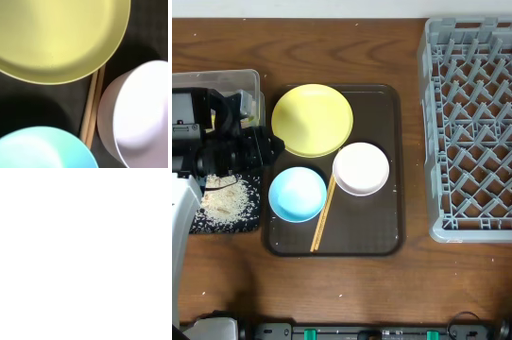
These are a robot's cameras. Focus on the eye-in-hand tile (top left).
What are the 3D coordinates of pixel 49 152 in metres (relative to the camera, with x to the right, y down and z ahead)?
(-0.032, 0.064, 0.263)

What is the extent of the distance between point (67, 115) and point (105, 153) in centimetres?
6.4

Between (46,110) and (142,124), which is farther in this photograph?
(142,124)

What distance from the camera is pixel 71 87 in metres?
0.285

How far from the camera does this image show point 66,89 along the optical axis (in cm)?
28.2

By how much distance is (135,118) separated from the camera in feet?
1.071

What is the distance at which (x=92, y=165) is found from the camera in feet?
0.793

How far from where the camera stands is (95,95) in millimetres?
297

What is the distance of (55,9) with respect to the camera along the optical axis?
27.7 centimetres

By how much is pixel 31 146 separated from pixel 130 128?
12.2 centimetres

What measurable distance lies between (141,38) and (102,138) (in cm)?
12.8

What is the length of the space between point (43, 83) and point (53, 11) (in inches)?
2.94

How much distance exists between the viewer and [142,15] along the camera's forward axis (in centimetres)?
33.6

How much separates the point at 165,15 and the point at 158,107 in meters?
0.116

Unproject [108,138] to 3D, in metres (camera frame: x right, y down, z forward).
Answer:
(0.023, 0.053, 0.274)

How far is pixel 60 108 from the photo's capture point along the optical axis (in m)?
0.278

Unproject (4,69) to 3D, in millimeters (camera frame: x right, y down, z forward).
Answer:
(-66, -12, 237)

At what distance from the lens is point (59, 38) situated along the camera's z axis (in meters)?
0.277

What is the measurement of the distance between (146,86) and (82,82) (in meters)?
0.078
